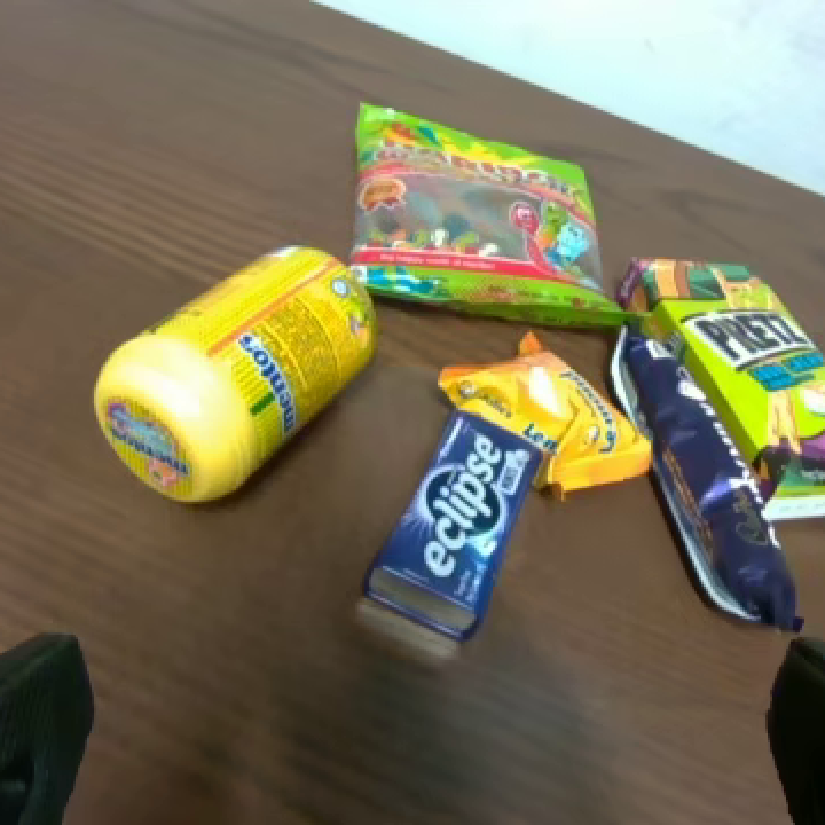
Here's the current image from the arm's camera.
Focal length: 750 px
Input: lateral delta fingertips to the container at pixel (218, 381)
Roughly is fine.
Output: Left by 6 cm
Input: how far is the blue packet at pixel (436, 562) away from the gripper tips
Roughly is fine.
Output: 14 cm
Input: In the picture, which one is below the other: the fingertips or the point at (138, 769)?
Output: The point at (138, 769)
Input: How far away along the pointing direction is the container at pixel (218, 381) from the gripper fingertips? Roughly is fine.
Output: 13 cm
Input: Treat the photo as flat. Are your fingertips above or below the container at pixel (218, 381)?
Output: Below
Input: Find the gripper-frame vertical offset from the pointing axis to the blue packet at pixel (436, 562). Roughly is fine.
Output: Down by 7 cm
